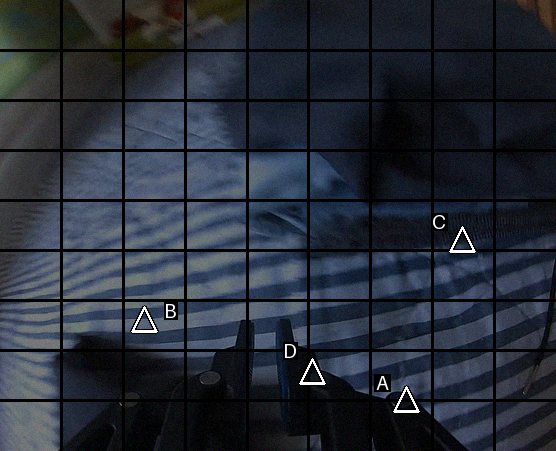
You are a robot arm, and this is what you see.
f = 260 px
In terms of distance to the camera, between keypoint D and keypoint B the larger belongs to keypoint B.
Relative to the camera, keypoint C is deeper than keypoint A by 8 cm.
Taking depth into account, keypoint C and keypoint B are 24 cm apart.
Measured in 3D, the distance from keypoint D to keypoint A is 3 cm.
